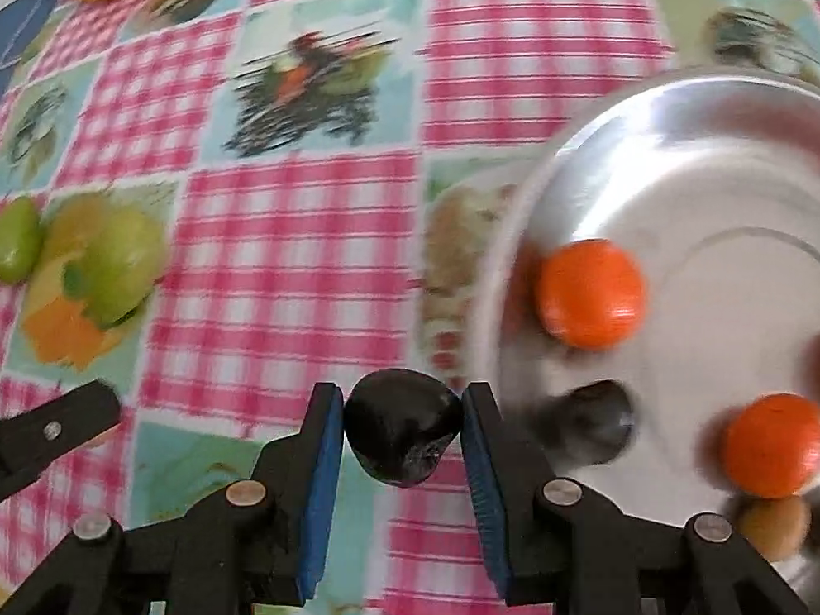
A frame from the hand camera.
Operator: Measured side to side, is the dark plum at (401, 434) larger than 60mm? Return a boolean.
Robot: False
Operator: I'd like the distance from the camera to the dark plum at (401, 434).
Robot: 109mm
